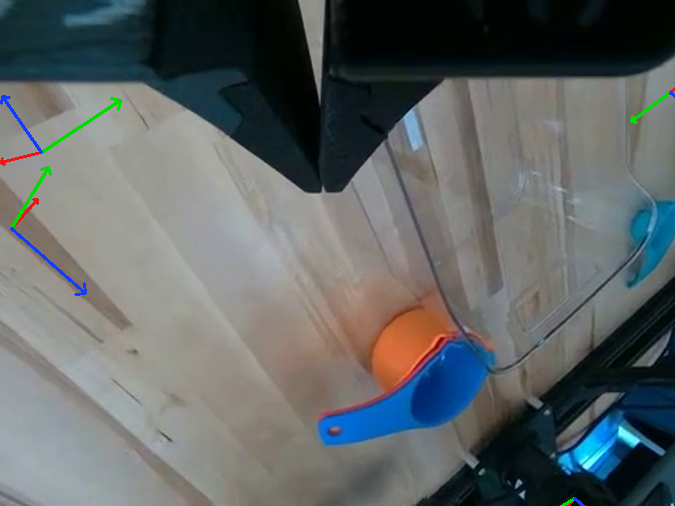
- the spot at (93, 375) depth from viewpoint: 10.6in
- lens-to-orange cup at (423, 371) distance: 12.9in
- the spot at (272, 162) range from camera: 3.5in
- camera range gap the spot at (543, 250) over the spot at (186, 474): 4.2in
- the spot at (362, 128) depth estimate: 2.8in
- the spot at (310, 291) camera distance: 12.7in
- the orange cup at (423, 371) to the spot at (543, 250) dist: 7.9in
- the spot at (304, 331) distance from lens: 13.1in
